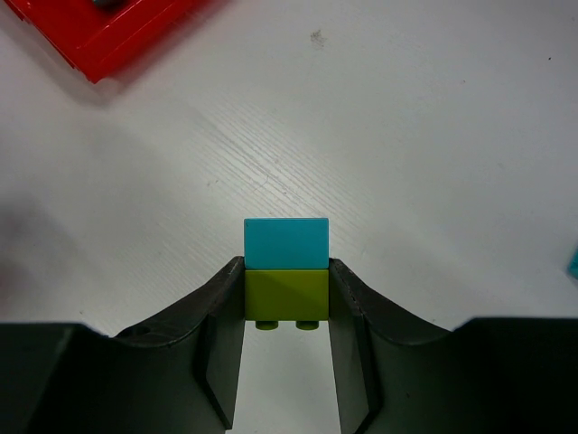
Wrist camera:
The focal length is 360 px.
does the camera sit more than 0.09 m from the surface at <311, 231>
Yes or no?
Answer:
yes
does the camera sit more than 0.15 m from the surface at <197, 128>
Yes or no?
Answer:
yes
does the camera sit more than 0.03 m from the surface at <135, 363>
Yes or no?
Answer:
yes
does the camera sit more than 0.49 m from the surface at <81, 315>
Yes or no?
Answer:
no
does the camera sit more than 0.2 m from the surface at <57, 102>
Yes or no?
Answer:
yes
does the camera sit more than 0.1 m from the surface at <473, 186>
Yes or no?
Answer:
yes
